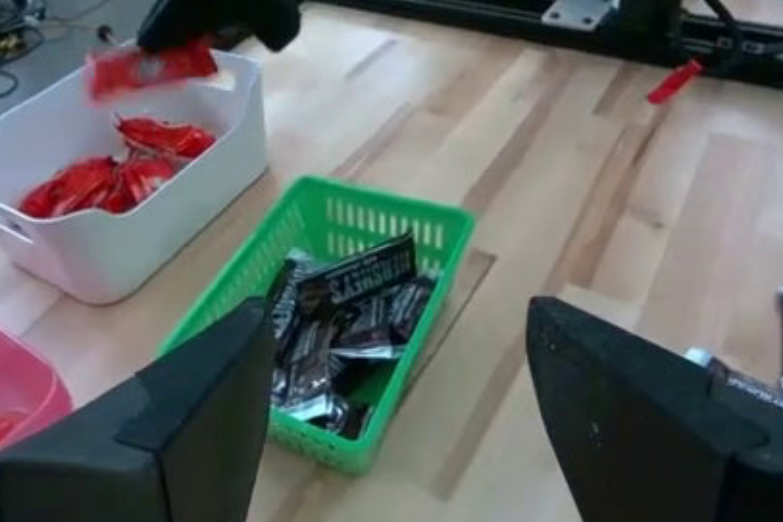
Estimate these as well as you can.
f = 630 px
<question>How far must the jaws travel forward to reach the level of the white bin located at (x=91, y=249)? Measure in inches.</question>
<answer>9.3 inches</answer>
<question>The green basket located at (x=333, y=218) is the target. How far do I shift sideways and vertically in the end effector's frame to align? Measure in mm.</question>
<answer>Left: 19 millimetres, then down: 80 millimetres</answer>
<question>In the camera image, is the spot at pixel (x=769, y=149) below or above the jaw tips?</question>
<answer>Above</answer>
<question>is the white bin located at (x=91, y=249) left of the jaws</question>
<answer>Yes</answer>
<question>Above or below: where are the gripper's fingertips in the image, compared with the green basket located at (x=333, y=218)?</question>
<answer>Below</answer>
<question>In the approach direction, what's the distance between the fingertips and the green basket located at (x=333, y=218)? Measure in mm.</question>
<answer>266 millimetres</answer>
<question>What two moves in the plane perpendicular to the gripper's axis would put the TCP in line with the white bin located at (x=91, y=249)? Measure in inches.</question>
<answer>Left: 6.3 inches, then down: 3.4 inches</answer>
